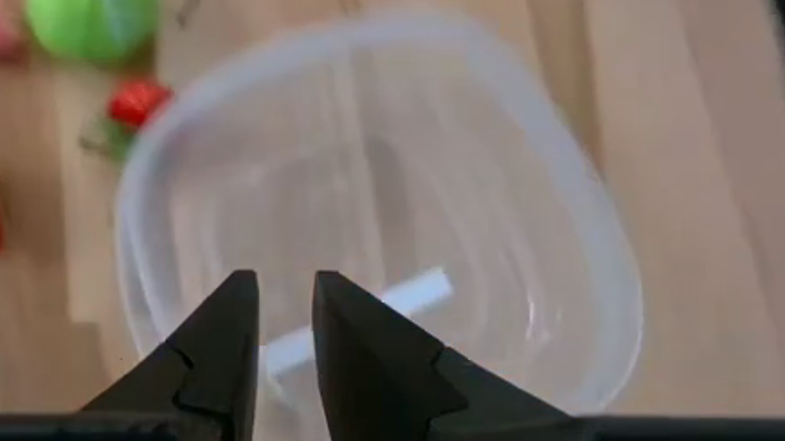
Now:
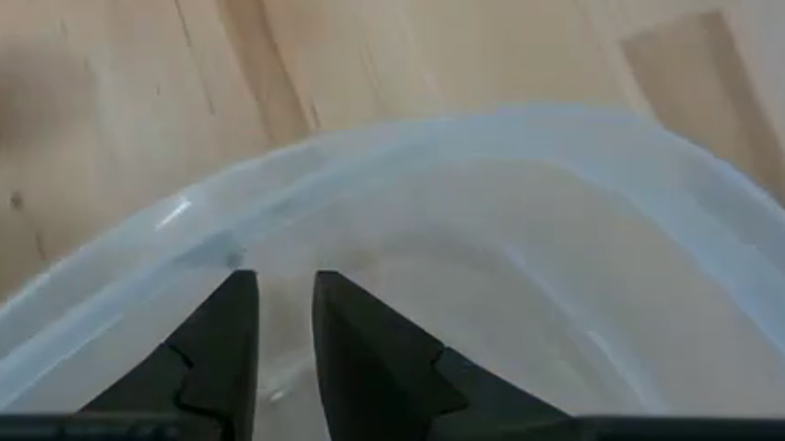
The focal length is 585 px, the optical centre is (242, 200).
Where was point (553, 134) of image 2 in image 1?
[480, 29]
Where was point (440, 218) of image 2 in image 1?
[413, 55]
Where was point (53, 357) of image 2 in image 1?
[218, 67]
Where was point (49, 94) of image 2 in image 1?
out of view
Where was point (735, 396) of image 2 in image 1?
[542, 175]
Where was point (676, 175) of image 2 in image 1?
[538, 64]
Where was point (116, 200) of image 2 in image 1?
[263, 4]
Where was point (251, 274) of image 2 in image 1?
on the gripper
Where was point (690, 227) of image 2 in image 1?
[539, 91]
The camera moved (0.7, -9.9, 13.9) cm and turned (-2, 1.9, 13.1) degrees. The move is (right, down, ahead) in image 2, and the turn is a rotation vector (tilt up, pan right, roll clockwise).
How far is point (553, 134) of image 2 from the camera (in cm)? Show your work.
In image 1: (480, 29)
Lens distortion: small
Corrected for the turn = (480, 29) rotated by (2, -1.9, -13.1) degrees = (414, -39)
Disparity in y = -39 - 134 = -173 px
Pixels from centre = -39 - 200 = -239 px
Depth = (focal length × move down - pixels from centre × move ahead) / disparity = (585 × (-9.9) - (-239) × 13.9) / (-173) = (-5791.5 - (-3322.1)) / (-173) = -2469.4 / (-173) = 14.3 cm
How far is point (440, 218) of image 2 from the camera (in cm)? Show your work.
In image 1: (413, 55)
Lens distortion: small
Corrected for the turn = (413, 55) rotated by (2, -1.9, -13.1) degrees = (354, 2)
Disparity in y = 2 - 218 = -216 px
Pixels from centre = 2 - 200 = -198 px
Depth = (focal length × move down - pixels from centre × move ahead) / disparity = (585 × (-9.9) - (-198) × 13.9) / (-216) = (-5791.5 - (-2752.2)) / (-216) = -3039.3 / (-216) = 14.1 cm
